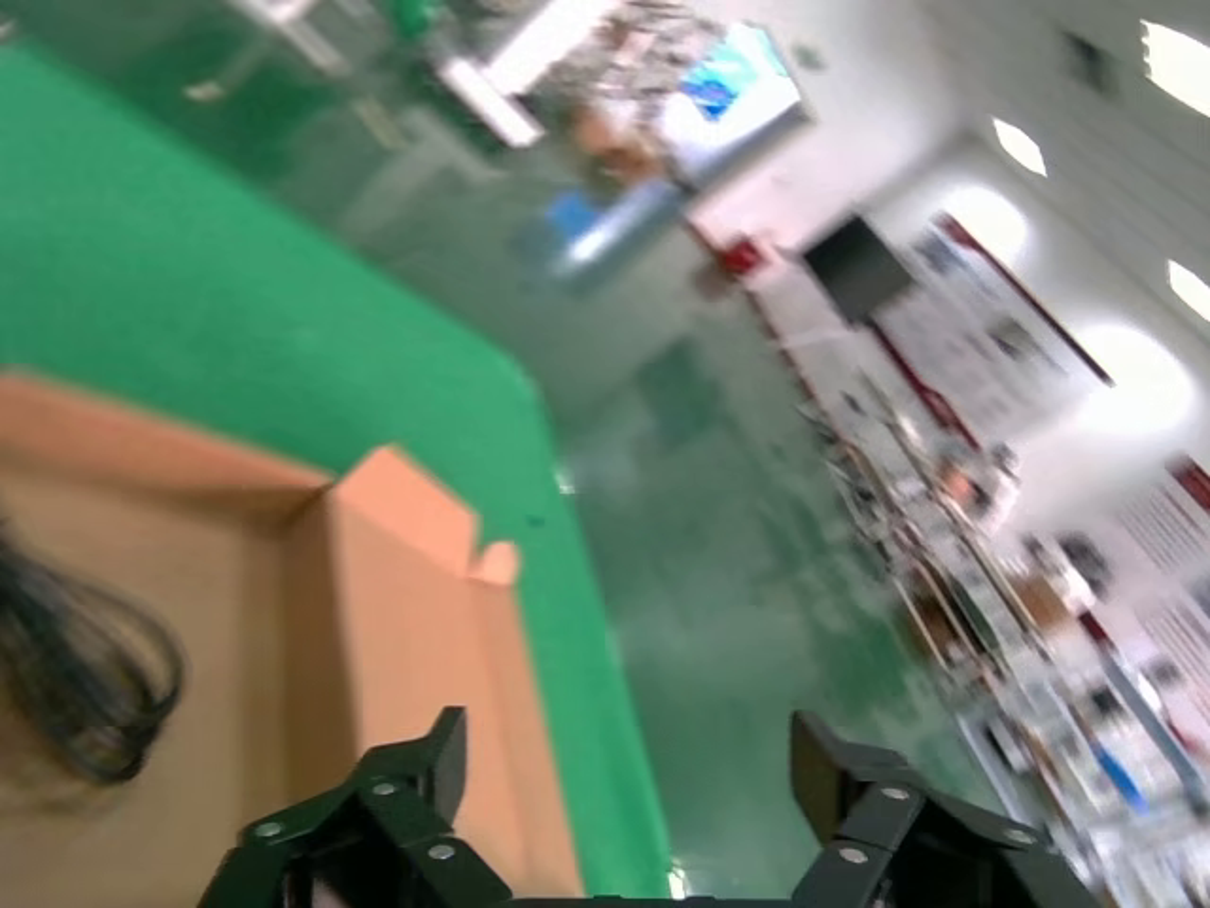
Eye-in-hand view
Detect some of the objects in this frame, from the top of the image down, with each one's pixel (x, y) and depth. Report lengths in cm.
- black monitor: [855, 267]; 654.2 cm
- white wall poster: [984, 356]; 576.4 cm
- white wall poster: [1146, 558]; 460.4 cm
- cardboard box: [1050, 611]; 440.6 cm
- cardboard box: [318, 621]; 41.2 cm
- black coiled cable: [99, 678]; 33.3 cm

